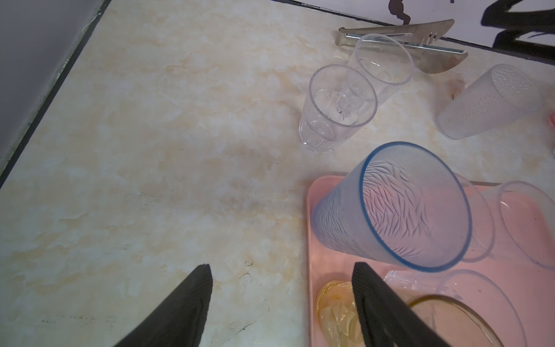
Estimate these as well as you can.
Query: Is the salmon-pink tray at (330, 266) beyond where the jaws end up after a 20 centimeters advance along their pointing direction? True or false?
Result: false
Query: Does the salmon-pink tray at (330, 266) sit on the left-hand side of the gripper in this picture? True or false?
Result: false
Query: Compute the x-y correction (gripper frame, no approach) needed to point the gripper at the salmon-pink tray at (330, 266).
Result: 6.4 centimeters right / 12.5 centimeters down
